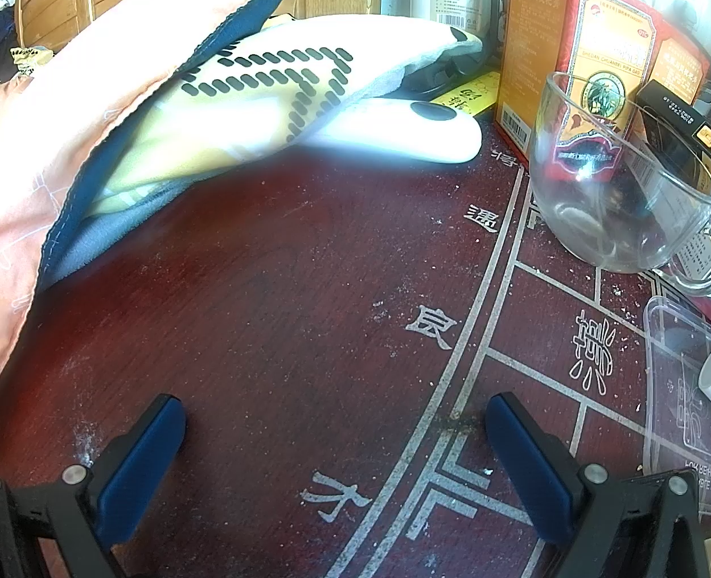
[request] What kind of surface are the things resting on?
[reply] They are on a dark reddish-brown surface that looks like a wooden tabletop.
[request] Quick one: the surface at 381,331 or the surface at 336,505, which is farther out from the camera?
[reply] the surface at 381,331
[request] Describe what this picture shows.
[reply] A gripper's two blue-padded fingers reach over a dark reddish-brown table, with fabric at the upper left and a clear glass cup, an orange and red box and a clear plastic container on the right.
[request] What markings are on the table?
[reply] It has pale silvery lines in a geometric pattern, along with Chinese-style characters.
[request] How far is the surface at 491,101 to the surface at 381,331 (mm)? A rough figure will do.
[reply] ~297 millimeters
[request] How far is the surface at 341,482 from me, looking through this camera (mm)? A rough figure will do.
[reply] ~120 millimeters
[request] Looking at this photo, what's the depth of the dark red tabletop at 291,306 (mm)? A rough figure will do.
[reply] ~168 millimeters
